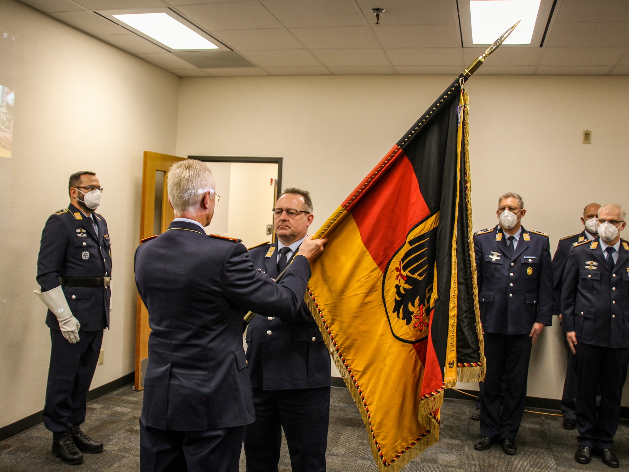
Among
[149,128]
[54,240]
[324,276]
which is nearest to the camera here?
[324,276]

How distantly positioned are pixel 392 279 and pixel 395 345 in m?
0.24

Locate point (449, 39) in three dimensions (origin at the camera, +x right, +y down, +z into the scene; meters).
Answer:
(0.99, -1.45, 3.78)

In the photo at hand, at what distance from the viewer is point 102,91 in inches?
168

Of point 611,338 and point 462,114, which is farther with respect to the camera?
point 611,338

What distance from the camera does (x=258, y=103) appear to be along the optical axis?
203 inches

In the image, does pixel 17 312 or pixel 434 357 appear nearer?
pixel 434 357

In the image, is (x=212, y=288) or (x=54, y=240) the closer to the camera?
(x=212, y=288)

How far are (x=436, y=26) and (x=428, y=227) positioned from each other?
7.44 feet

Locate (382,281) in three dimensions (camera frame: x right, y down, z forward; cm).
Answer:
(25, 17, 188)

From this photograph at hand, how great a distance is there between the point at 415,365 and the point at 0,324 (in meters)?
2.85

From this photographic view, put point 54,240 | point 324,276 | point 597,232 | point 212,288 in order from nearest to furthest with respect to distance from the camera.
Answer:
point 212,288 → point 324,276 → point 54,240 → point 597,232

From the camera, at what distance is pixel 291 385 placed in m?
1.97

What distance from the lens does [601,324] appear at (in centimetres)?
335

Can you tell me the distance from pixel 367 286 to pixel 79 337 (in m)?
2.18

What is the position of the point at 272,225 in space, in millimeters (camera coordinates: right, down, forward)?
(-572, -140, 7063)

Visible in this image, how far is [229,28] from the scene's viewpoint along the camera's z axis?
3.78 meters

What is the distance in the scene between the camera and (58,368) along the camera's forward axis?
321cm

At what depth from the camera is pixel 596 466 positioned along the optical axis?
3254mm

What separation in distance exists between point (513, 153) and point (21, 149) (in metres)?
3.89

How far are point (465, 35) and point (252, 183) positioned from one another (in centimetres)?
426

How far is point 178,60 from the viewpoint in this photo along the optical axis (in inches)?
184

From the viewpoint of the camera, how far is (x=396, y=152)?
1857 millimetres
